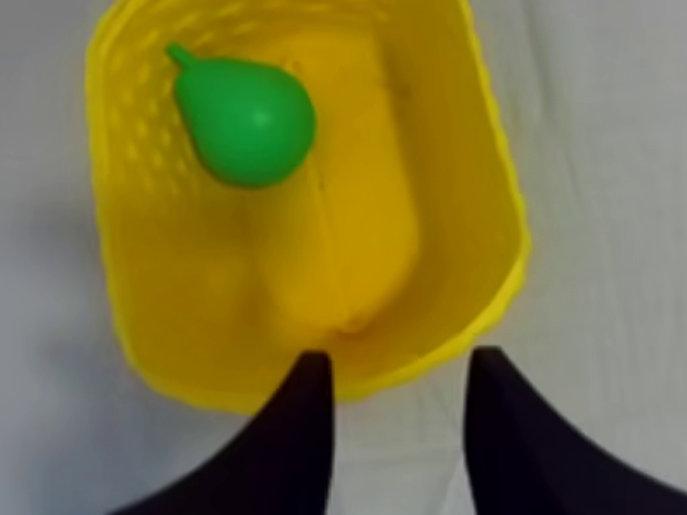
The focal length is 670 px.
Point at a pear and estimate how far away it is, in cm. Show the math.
Location: (245, 122)
Edges: (180, 109), (312, 138)
Apparent span = √((312 - 180)² + (138 - 109)²) = 135 px
Actual span ≈ 7.4 cm
Depth = focal length × actual span / apparent span = 670 × 7.4 / 135 = 36.7 cm
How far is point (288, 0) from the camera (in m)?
0.364
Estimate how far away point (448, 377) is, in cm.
38.8
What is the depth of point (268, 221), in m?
0.398
